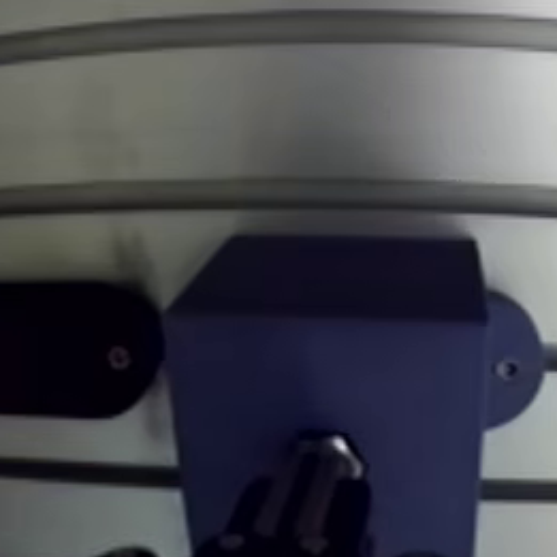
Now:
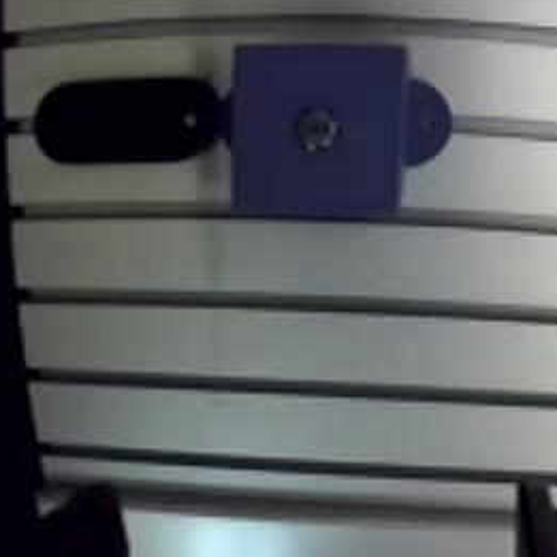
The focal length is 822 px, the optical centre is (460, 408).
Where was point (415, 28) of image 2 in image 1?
[480, 205]
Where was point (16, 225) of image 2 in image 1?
out of view
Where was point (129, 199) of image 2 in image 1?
[48, 456]
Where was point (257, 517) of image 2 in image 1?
out of view
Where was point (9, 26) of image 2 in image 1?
out of view
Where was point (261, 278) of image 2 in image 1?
out of view
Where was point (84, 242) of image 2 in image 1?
out of view
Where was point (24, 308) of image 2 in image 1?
out of view
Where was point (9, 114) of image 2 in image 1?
out of view
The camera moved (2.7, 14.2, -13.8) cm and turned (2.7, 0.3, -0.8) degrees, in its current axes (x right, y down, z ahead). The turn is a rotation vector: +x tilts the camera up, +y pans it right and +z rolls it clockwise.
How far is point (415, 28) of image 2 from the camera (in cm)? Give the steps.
Same point in image 1: (480, 205)
Lens distortion: too large to triangulate
Depth ≈ 38.4 cm
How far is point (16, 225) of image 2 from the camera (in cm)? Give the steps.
Same point in image 1: out of view, so can't triangulate
Depth ≈ 41.0 cm
